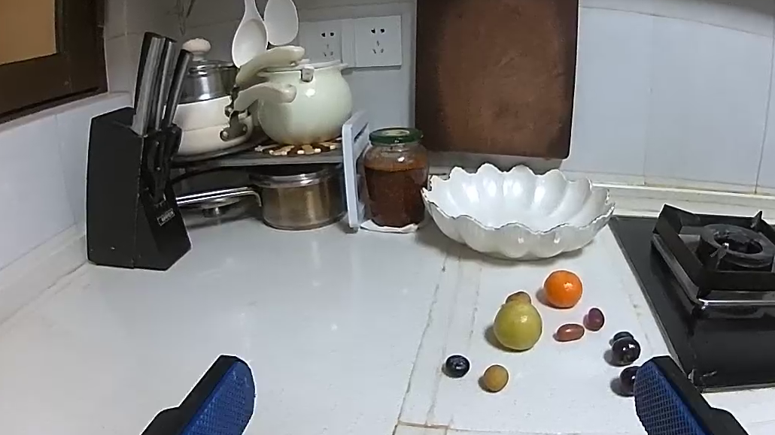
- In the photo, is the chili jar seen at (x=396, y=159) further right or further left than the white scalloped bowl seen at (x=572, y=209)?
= left
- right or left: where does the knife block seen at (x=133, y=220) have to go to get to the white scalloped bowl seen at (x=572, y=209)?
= right
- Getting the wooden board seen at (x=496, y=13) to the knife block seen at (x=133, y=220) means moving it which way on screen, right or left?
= left
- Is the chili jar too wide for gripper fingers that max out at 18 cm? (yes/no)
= no
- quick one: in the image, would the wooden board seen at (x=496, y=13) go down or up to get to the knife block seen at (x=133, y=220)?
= down
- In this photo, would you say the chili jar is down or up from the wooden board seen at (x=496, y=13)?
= down
